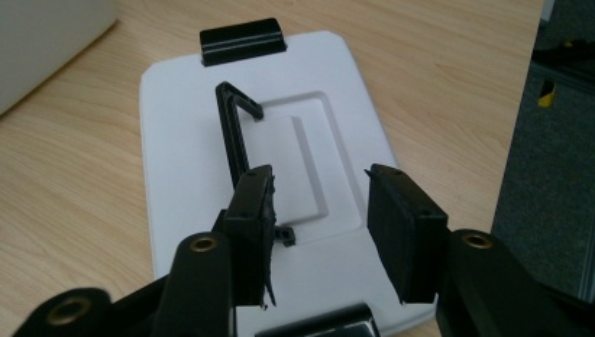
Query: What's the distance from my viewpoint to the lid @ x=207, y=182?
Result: 9.0 inches
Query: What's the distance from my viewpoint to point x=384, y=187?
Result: 3.5 inches
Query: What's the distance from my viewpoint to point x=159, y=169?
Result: 9.1 inches
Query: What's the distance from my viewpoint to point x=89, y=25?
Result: 10.7 inches
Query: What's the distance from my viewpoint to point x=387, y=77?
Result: 11.1 inches
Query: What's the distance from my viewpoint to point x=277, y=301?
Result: 7.9 inches
